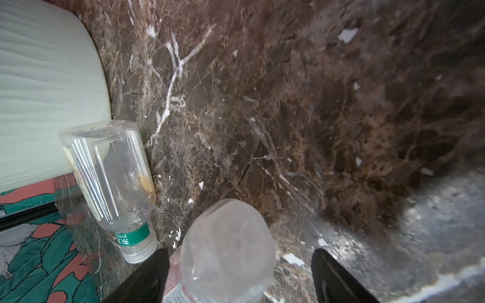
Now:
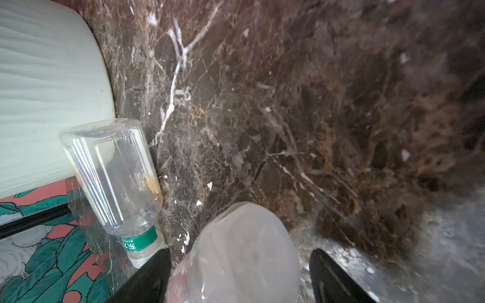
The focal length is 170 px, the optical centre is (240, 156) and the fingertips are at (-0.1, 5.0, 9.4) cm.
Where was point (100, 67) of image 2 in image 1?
[98, 70]
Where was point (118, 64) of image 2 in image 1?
[115, 68]
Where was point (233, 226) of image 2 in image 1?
[220, 218]
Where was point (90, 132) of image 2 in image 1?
[89, 133]
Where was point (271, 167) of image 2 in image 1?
[255, 169]
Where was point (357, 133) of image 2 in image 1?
[323, 143]
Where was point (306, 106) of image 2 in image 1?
[284, 118]
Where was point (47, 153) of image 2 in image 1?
[44, 151]
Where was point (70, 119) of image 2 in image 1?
[68, 119]
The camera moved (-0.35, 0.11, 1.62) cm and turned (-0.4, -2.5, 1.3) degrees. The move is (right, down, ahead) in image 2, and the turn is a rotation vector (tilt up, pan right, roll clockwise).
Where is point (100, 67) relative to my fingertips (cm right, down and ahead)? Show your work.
Same point in image 1: (98, 70)
Lens distortion: small
With the camera's turn undone = (98, 70) rotated by (0.4, 2.5, -1.3) degrees = (108, 75)
Parallax in x = 108 - 100 = 8 px, too small to triangulate
Depth by eye ≈ 20.8 cm
Right of the camera ≈ -17.1 cm
Down from the camera ≈ -10.3 cm
Offset = (right, down, depth) - fingertips = (-17.1, -10.3, 20.8) - (-0.1, 5.0, 9.4) = (-17.0, -15.3, 11.4) cm
Between the fingers? no
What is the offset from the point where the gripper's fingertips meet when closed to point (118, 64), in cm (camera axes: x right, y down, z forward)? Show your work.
Same point in image 1: (115, 68)
Lens distortion: small
With the camera's turn undone = (115, 68) rotated by (0.4, 2.5, -1.3) degrees = (124, 72)
Parallax in y = 72 - 64 = 8 px, too small to triangulate
Depth by eye ≈ 19.8 cm
Right of the camera ≈ -14.3 cm
Down from the camera ≈ -10.2 cm
Offset = (right, down, depth) - fingertips = (-14.3, -10.2, 19.8) - (-0.1, 5.0, 9.4) = (-14.2, -15.2, 10.4) cm
Between the fingers? no
